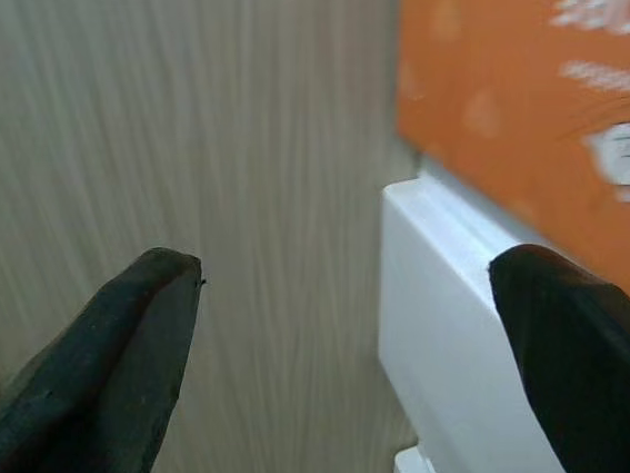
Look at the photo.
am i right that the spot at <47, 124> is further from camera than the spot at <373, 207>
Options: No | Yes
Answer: No
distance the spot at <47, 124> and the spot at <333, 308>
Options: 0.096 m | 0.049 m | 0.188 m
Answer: 0.188 m
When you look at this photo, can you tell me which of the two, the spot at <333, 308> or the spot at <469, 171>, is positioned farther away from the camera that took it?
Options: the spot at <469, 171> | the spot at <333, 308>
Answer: the spot at <333, 308>
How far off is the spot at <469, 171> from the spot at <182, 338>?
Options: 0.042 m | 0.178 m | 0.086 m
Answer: 0.178 m
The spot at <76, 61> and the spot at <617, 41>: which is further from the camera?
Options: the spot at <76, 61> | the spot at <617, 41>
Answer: the spot at <76, 61>
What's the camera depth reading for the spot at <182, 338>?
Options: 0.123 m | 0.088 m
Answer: 0.088 m
